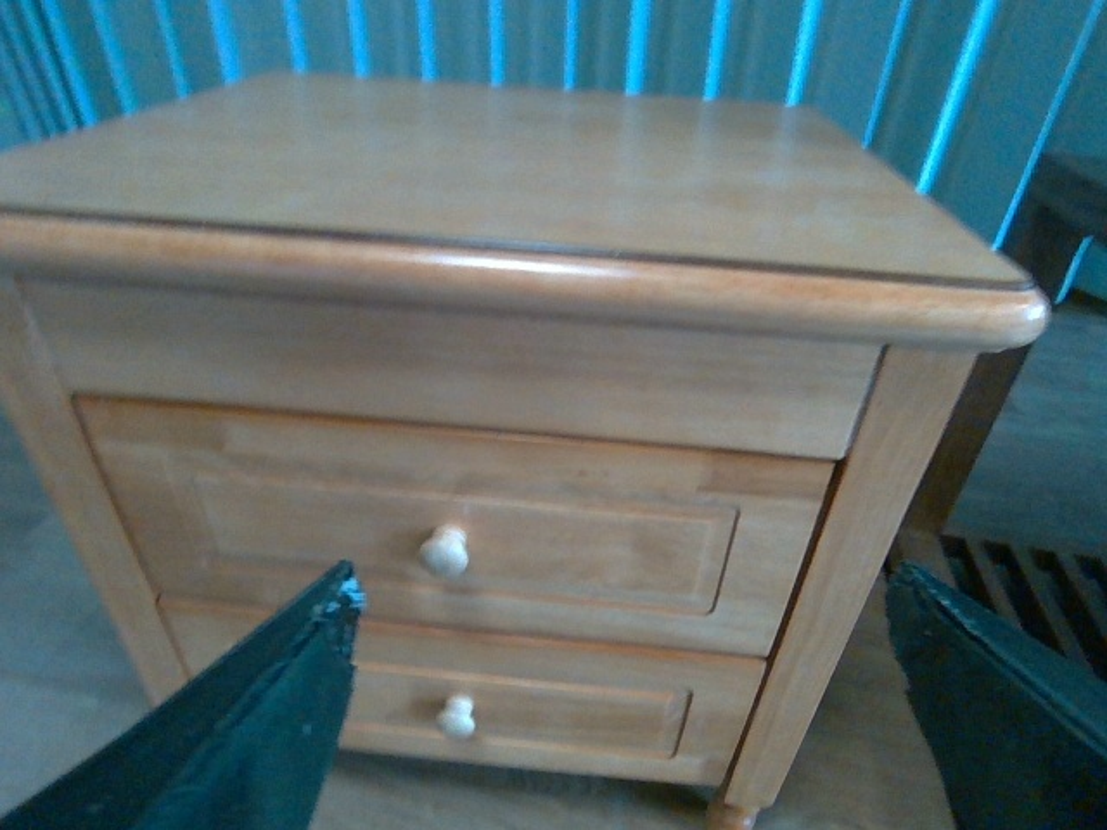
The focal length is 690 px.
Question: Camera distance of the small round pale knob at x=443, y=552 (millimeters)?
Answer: Roughly 347 millimeters.

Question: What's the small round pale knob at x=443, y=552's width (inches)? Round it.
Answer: Something like 1 inch.

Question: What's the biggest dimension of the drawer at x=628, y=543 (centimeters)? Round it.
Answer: Estimated 37 centimeters.

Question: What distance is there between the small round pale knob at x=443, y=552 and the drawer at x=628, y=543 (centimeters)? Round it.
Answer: ~9 centimeters

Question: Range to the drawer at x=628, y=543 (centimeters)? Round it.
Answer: 36 centimeters, roughly.

